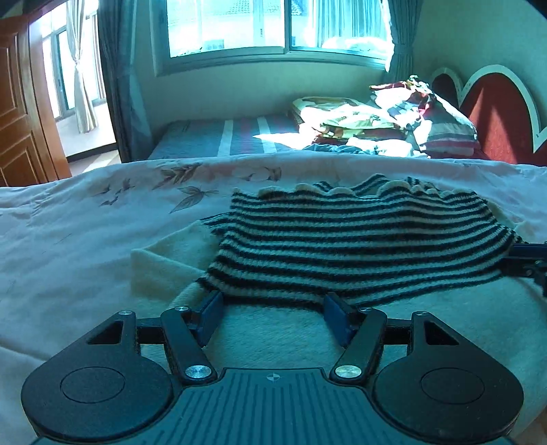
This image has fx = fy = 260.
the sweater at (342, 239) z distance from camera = 199 mm
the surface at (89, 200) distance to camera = 278 mm
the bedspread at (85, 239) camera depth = 224 mm
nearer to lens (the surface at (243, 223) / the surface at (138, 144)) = the surface at (243, 223)
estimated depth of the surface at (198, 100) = 1500 mm
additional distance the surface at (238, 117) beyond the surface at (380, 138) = 485 mm
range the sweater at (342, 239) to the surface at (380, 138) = 1154 mm
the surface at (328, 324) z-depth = 146 mm
